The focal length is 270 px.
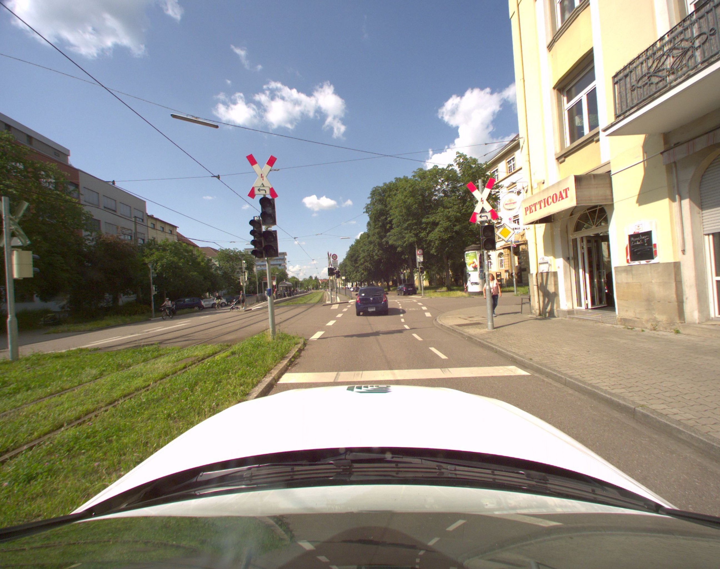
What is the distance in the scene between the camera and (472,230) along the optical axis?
28.1m

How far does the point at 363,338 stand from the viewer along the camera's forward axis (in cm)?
791

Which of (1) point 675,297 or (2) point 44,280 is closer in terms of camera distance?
(1) point 675,297

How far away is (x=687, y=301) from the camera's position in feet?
17.9

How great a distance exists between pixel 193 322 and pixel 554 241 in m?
18.0

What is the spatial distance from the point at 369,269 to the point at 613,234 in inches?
1972

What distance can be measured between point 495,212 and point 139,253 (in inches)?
1595

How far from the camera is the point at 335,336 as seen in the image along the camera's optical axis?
335 inches

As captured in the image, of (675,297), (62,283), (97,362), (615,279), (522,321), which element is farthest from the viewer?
(62,283)

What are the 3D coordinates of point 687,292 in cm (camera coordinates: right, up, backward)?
(653, -19, -545)

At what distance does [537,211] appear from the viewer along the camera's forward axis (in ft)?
26.5

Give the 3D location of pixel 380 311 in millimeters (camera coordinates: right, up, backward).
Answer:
(819, -1482, -14160)

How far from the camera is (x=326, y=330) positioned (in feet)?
31.7

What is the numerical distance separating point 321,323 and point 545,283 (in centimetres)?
853

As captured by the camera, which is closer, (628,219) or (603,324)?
(628,219)

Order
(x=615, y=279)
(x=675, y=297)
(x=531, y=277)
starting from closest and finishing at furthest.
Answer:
(x=675, y=297), (x=615, y=279), (x=531, y=277)

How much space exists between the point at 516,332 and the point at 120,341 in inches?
541

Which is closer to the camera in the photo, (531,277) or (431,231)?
(531,277)

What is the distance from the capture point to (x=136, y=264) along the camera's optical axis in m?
30.0

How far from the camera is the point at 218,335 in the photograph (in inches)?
388

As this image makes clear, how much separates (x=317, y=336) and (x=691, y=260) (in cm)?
891

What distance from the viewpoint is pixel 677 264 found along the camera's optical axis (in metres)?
5.57

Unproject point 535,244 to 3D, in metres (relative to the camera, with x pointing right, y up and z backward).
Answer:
(6.11, 1.37, -9.62)
